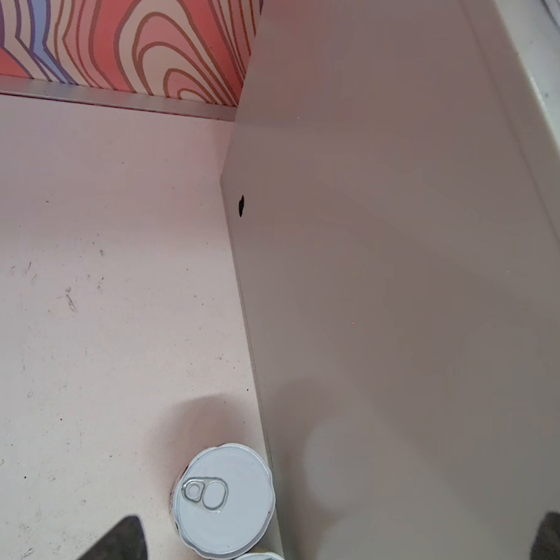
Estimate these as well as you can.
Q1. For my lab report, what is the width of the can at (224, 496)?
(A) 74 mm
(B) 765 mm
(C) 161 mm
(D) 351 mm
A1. A

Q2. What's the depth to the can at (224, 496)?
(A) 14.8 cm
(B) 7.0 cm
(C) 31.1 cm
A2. C

